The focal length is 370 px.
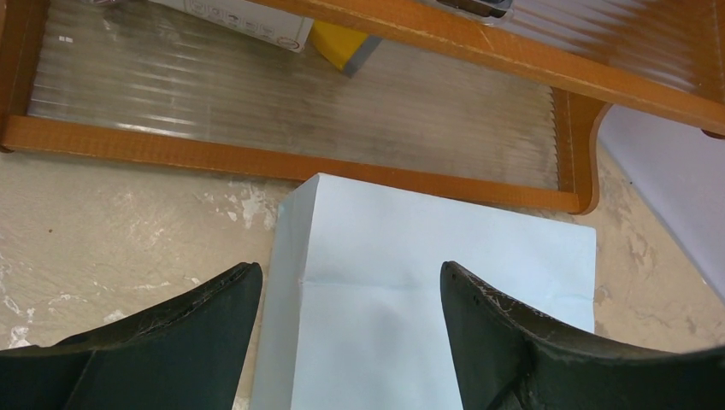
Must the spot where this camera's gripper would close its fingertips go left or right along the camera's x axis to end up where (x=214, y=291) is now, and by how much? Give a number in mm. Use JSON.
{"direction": "left", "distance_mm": 37}

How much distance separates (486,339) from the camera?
3.66 inches

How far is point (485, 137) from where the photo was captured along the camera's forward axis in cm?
37.9

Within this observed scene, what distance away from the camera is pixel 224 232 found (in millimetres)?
273

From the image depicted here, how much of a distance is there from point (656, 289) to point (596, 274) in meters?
0.105

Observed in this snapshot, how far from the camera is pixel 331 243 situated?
0.190 metres

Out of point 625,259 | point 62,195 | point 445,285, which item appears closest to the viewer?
point 445,285

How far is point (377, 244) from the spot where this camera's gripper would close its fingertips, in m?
0.051

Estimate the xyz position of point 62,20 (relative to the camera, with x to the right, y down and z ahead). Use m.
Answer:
(-0.211, -0.131, 0.253)

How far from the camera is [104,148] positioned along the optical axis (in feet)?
0.755

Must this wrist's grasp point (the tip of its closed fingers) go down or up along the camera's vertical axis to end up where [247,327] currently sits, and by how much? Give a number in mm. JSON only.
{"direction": "down", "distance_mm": 18}

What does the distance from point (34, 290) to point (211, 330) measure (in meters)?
0.207

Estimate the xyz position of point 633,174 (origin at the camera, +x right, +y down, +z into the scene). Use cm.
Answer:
(33.7, -4.4, 46.2)

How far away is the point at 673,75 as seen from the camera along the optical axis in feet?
0.824

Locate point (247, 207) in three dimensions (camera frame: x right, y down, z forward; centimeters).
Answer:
(-9.2, -0.2, 28.2)

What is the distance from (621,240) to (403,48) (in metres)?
0.341

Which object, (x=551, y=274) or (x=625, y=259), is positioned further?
(x=625, y=259)

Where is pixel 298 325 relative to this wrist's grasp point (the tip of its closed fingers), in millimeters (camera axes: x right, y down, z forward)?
(-27, 34, 33)

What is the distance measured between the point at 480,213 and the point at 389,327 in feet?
0.289

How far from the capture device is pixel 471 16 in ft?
0.604

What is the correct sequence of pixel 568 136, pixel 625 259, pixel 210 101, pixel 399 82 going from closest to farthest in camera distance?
pixel 210 101 → pixel 399 82 → pixel 568 136 → pixel 625 259

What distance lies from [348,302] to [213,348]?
0.095m

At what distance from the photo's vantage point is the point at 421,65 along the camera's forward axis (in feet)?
1.186

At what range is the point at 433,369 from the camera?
203 mm

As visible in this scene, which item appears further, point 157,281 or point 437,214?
point 157,281

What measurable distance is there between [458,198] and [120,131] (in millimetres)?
264

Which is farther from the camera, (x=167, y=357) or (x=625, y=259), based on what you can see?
(x=625, y=259)
